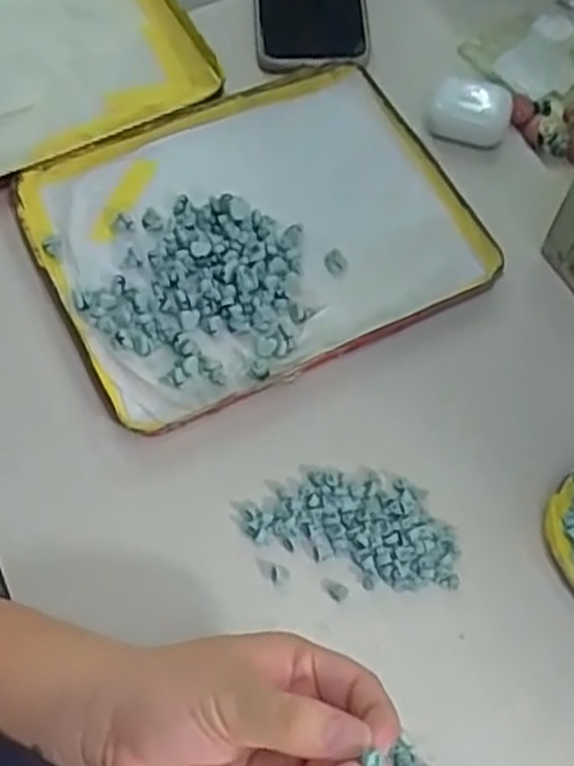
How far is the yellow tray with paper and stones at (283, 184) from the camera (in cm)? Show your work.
Endpoints: (67, 318), (432, 154)
Real size ≈ 24.4 cm
Apparent size = √((432 − 67)² + (318 − 154)²) = 400 px
Focal length ≈ 790 px
Depth = focal length × real size / apparent size = 790 × 24.4 / 400 = 48.2 cm
